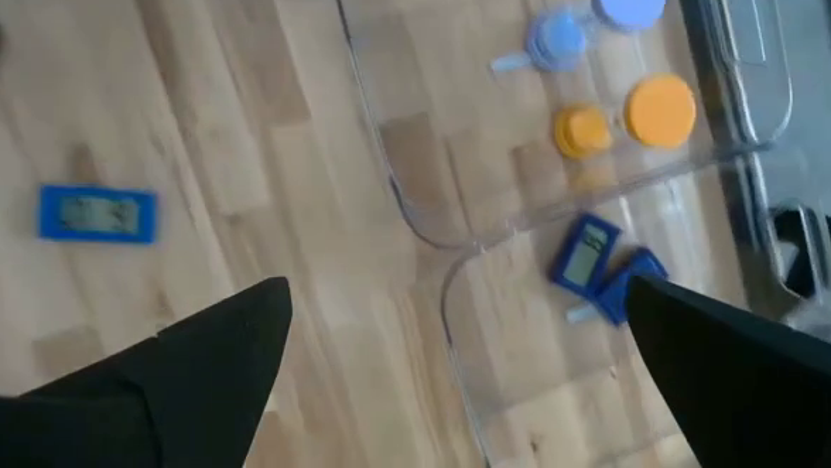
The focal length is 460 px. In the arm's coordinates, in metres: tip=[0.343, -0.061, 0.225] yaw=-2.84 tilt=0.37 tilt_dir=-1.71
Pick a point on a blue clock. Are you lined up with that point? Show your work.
Blue clock: pixel (86, 214)
Going straight down, the gripper lands at: (387, 229)
Offset right in the picture ≈ -0.195 m
Offset up in the picture ≈ 0.013 m
Picture right, in the arm's axes = (cos(yaw), sin(yaw)) = (cos(-2.84), sin(-2.84)) = (-0.955, -0.297)
Picture up, in the arm's axes = (-sin(yaw), cos(yaw)) = (0.297, -0.955)
Move = offset right × picture right + offset up × picture up = -0.195 × (-0.955, -0.297) + 0.013 × (0.297, -0.955) = (0.190, 0.045) m
New position = tip + move = (0.343, -0.061) + (0.190, 0.045) = (0.533, -0.016) m
Length of the move = √(0.190² + 0.045²) = 0.195 m
Lined up (within 0.02 m)? 0.195 ≥ 0.02, so no
